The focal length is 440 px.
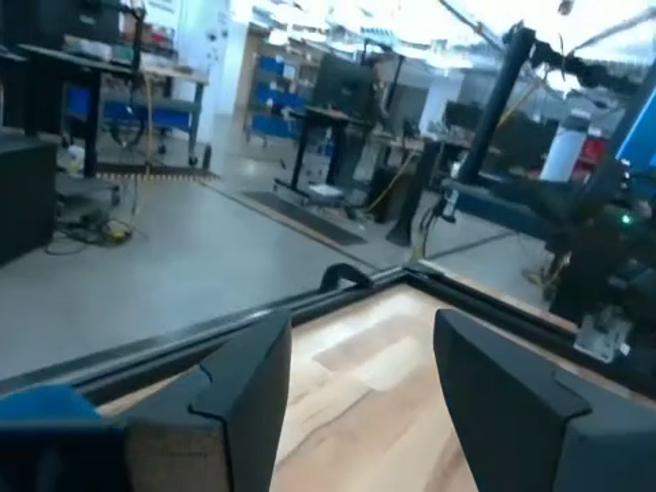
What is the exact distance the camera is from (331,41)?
5.326m

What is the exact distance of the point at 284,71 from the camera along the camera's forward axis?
5395 mm

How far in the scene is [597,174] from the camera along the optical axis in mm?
535

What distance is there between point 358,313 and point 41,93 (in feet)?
10.126

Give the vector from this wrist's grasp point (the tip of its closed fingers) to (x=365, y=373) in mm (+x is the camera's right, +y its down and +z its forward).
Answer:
(32, 121, 378)

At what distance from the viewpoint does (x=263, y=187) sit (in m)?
4.803

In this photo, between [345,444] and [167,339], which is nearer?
[345,444]

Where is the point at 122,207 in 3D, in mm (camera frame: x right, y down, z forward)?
(-1506, -284, 3216)

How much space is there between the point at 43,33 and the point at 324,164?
292.3cm

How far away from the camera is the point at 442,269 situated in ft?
2.794

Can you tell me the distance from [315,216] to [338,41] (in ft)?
7.956

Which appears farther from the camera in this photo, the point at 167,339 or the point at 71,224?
the point at 71,224

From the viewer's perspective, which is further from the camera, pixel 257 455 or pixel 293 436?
pixel 293 436

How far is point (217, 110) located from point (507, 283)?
3889 millimetres

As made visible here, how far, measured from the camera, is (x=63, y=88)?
119.12 inches

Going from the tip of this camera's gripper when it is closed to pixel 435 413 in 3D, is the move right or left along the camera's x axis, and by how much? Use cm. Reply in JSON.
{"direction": "right", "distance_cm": 10.1}

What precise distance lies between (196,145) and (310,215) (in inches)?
66.82

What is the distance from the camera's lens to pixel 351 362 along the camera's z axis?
50.1 centimetres

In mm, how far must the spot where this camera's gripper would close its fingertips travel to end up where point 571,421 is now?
57

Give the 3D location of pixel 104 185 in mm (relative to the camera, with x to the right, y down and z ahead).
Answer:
(-1624, -441, 3189)

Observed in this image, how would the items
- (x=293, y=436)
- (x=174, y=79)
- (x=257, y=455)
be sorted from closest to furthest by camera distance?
(x=257, y=455)
(x=293, y=436)
(x=174, y=79)

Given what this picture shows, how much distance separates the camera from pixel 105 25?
9.291 ft

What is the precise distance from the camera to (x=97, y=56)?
114.45 inches

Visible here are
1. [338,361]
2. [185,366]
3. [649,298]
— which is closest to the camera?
[185,366]

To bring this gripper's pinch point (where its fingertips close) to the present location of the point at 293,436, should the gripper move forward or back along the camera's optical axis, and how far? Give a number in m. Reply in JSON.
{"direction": "forward", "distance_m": 0.262}

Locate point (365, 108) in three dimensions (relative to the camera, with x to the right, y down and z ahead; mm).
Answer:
(372, -1365, 4418)

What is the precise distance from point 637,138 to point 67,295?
2.131m
